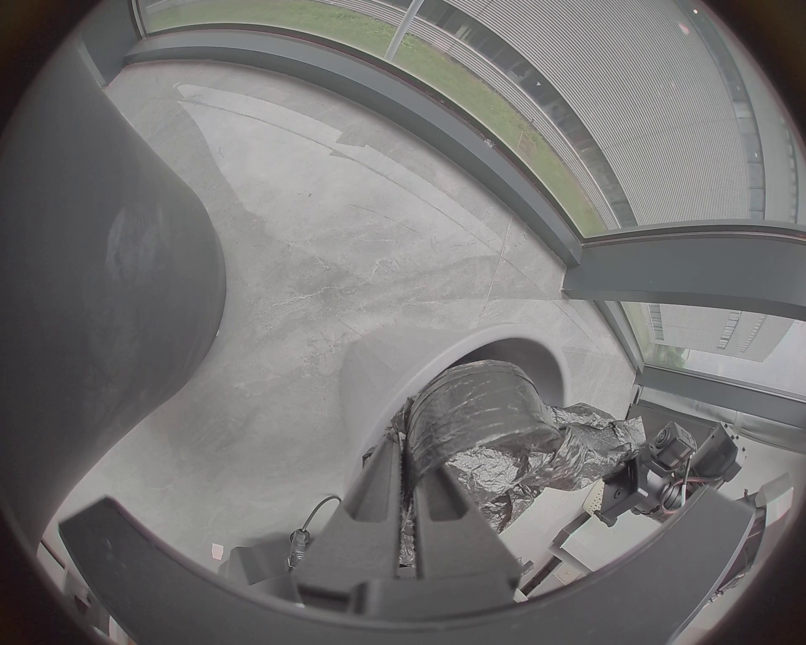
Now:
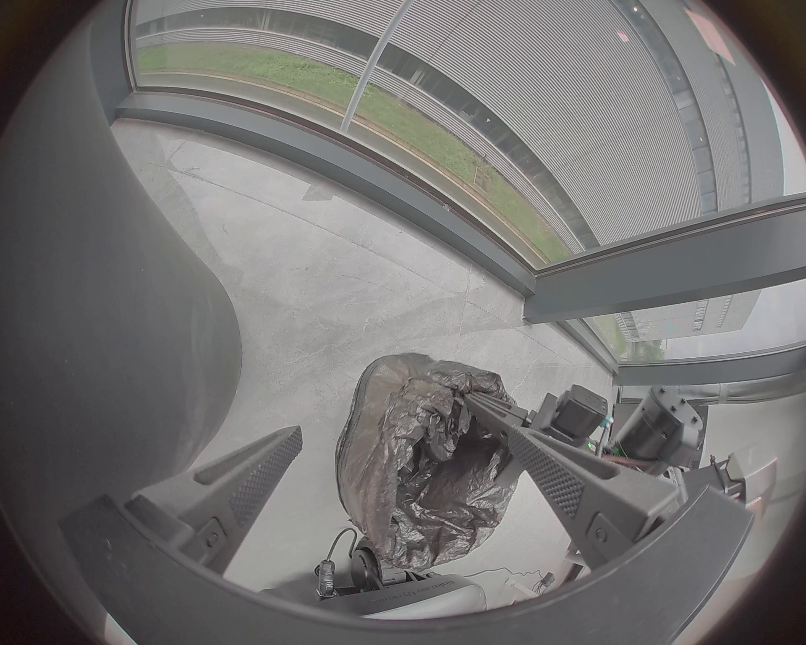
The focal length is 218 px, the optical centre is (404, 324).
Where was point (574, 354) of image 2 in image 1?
[605, 343]
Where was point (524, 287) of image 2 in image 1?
[568, 254]
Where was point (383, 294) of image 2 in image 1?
[401, 233]
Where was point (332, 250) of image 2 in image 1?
[344, 176]
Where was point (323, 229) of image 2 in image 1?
[336, 152]
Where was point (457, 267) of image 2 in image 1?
[495, 216]
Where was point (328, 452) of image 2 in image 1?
[318, 411]
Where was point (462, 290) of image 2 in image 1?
[498, 244]
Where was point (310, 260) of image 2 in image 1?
[315, 185]
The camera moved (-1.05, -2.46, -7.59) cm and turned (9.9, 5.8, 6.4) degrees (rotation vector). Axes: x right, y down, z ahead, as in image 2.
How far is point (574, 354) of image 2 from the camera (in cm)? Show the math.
In image 1: (605, 343)
Lens distortion: too large to triangulate
Estimated depth ≈ 84.4 cm
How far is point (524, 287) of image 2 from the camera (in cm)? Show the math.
In image 1: (568, 254)
Lens distortion: too large to triangulate
Estimated depth ≈ 61.1 cm
